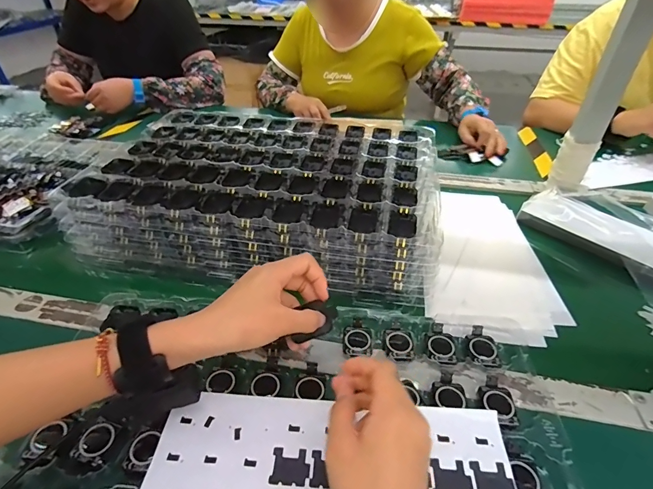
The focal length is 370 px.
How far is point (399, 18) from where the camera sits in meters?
0.90

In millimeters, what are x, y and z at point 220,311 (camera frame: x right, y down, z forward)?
(-85, 54, 293)

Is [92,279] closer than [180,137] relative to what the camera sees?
No

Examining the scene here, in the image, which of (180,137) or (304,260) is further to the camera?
(180,137)

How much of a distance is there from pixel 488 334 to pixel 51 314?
1.761 ft

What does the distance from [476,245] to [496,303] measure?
12.0cm

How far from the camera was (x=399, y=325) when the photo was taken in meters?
0.43

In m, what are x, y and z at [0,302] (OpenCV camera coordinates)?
(-0.419, 0.074, 0.470)

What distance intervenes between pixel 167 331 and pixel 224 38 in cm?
275.4

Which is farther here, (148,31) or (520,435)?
(148,31)

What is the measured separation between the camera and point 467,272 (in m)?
0.53

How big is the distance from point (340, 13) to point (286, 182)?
594 millimetres

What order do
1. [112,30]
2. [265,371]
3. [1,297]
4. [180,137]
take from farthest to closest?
[112,30] → [180,137] → [1,297] → [265,371]

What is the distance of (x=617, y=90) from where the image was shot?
0.56m

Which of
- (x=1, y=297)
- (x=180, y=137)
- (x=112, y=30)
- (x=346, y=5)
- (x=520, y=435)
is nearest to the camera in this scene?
(x=520, y=435)

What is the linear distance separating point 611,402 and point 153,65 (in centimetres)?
131.7

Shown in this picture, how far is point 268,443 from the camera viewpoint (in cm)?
32.0

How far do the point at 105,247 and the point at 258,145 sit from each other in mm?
272

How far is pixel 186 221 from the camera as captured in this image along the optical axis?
45.5 centimetres

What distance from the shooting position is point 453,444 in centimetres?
31.9

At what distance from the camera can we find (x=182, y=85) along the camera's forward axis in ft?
3.32

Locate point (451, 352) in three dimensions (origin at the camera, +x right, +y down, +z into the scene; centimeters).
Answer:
(13.8, 12.0, 40.6)

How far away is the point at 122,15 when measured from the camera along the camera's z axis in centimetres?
103.9
